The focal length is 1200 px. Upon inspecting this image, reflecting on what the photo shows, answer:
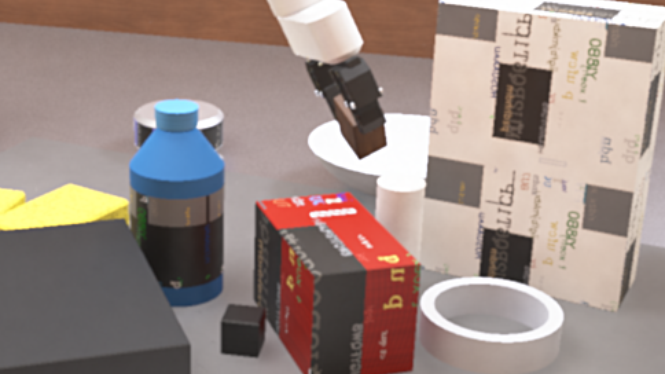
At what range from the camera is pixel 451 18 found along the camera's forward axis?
844mm

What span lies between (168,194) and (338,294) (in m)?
0.150

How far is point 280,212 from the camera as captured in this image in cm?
80.8

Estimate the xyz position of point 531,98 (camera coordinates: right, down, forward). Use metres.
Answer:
(0.136, -0.061, 0.838)

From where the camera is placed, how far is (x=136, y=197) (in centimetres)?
81.9

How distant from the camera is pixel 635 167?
0.824m

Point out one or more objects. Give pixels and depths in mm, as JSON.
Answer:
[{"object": "cube", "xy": [242, 330], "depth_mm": 769}, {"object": "box", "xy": [542, 140], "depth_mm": 845}]

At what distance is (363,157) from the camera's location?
93.4 cm

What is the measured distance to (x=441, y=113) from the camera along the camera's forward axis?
869 mm

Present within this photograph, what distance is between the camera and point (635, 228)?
0.869 metres

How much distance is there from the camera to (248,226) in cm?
97.8

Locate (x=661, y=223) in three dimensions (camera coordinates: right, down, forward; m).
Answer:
(0.274, 0.030, 1.027)
